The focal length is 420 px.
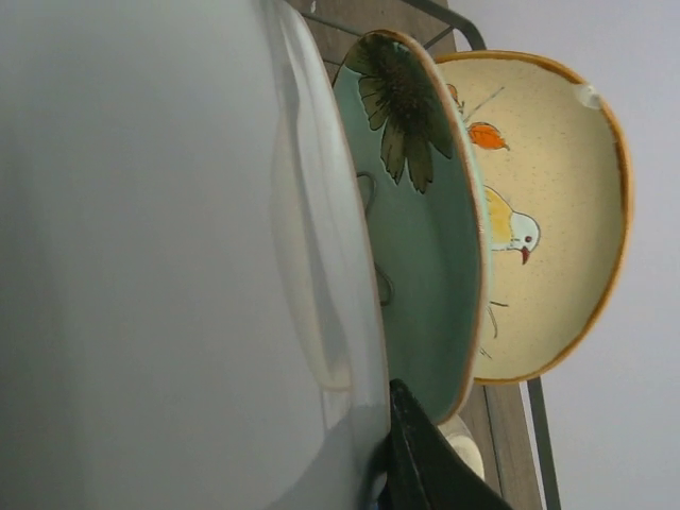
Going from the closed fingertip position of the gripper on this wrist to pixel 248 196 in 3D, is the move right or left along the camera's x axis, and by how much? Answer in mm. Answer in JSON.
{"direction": "left", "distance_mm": 18}

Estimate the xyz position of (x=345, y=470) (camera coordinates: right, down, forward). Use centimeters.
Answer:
(0.1, 3.8, 7.3)

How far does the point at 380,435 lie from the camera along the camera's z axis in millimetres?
67

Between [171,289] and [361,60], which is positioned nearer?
[171,289]

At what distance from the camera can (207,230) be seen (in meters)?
0.073

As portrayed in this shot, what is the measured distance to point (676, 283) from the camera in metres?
0.388

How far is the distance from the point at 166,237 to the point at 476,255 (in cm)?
10.0

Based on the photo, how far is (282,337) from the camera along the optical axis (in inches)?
2.92

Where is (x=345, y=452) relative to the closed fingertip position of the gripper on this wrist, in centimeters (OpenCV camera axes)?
(0.0, 0.1, -2.2)

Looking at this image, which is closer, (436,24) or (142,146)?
(142,146)

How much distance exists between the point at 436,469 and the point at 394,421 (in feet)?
0.050

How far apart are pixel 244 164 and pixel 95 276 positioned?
0.032 meters

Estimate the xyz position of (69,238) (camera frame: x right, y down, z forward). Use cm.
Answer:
(-4.4, -0.3, 6.7)

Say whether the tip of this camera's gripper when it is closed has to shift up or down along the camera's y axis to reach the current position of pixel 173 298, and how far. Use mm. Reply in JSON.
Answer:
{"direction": "up", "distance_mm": 27}

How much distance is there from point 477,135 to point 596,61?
10.32 inches

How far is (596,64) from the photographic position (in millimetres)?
406

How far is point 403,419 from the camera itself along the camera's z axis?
0.237ft

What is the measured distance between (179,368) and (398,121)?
0.532 ft

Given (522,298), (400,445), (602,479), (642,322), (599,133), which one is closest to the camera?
(400,445)

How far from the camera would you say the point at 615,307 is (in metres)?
0.427

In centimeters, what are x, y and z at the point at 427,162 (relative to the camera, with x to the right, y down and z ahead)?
(3.8, -4.0, 17.6)

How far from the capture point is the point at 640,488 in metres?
0.436

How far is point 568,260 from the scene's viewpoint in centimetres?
21.4

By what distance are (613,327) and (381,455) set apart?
1.527 feet

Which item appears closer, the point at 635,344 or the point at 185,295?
the point at 185,295

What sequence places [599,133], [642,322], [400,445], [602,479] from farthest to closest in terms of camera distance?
1. [602,479]
2. [642,322]
3. [599,133]
4. [400,445]

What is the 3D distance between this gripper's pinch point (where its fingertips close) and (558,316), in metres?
0.167
